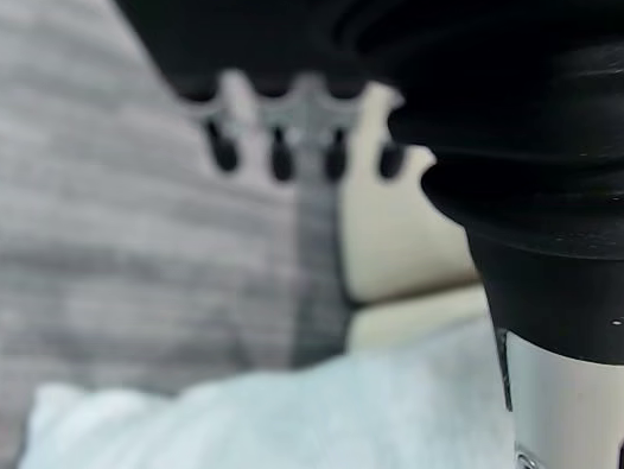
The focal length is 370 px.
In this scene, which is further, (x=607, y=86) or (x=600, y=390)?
(x=600, y=390)

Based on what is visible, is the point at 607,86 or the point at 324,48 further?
the point at 324,48

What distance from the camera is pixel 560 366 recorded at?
85 millimetres

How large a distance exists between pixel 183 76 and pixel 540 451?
0.147 meters

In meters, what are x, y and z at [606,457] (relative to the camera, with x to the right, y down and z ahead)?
(0.081, 0.061, 0.099)

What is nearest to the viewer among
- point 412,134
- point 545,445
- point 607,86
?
point 607,86

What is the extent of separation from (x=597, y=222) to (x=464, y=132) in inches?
1.04

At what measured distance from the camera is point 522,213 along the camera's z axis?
0.067m

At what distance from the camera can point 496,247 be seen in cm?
8.1

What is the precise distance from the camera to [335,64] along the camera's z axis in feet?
0.280

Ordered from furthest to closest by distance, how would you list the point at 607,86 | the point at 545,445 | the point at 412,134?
the point at 545,445 > the point at 412,134 > the point at 607,86

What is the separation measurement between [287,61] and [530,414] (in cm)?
11.5

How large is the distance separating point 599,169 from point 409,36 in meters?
0.038

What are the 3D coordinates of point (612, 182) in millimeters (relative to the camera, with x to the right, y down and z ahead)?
(50, -9, 61)

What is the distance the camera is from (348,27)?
6.8 centimetres

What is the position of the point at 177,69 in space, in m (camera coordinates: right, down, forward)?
(-0.033, -0.040, 0.092)

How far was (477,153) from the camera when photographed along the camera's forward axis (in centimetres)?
6.8

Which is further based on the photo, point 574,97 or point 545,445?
point 545,445

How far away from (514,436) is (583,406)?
0.050 m

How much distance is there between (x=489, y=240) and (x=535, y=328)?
0.086 feet

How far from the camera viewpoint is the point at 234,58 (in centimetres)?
8.6

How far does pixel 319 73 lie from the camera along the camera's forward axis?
3.52 inches

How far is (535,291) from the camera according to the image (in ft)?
0.264
